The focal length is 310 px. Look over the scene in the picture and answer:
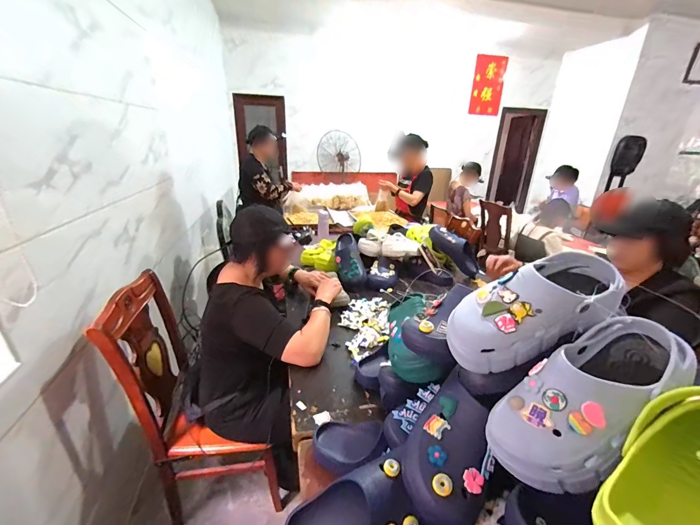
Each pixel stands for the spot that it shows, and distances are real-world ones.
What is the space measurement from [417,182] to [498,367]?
1984 mm

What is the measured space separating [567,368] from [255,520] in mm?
1443

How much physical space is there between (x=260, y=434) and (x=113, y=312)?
24.32 inches

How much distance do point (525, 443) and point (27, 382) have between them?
1.139 meters

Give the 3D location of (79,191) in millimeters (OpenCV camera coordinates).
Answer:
(-923, -241, 1071)

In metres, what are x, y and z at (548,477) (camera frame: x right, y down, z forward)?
(0.220, 0.239, 0.349)

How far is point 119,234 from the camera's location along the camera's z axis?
51.39 inches

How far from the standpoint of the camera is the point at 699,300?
0.900 meters

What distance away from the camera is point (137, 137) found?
4.842ft

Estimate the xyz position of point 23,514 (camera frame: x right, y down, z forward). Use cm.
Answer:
(-76.3, 58.8, 73.3)

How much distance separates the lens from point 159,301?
4.209 feet

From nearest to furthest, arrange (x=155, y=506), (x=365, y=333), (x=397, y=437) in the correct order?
(x=397, y=437), (x=365, y=333), (x=155, y=506)

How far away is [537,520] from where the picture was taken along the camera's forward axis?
37.0cm

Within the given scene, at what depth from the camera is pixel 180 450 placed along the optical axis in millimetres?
1109

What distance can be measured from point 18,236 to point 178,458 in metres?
0.847

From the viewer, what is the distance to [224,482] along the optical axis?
1411mm

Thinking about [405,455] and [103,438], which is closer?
[405,455]

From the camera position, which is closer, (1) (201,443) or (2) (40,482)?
(2) (40,482)

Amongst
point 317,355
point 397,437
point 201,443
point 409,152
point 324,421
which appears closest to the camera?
point 397,437

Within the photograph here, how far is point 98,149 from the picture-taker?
1241mm

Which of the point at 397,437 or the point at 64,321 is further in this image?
the point at 64,321

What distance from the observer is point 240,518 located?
1269mm

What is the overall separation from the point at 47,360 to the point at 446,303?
1090 mm
